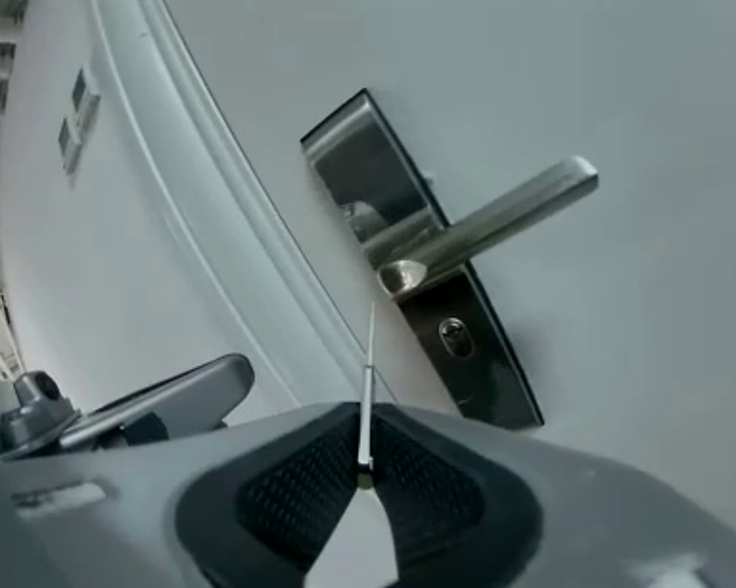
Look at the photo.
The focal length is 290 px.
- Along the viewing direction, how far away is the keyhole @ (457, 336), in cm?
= 22.5
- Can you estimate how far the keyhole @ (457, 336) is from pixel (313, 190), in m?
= 0.165
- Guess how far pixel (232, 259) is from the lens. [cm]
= 26.7
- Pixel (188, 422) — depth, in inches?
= 4.7
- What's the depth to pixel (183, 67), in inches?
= 8.3
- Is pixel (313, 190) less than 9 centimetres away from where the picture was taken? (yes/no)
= no
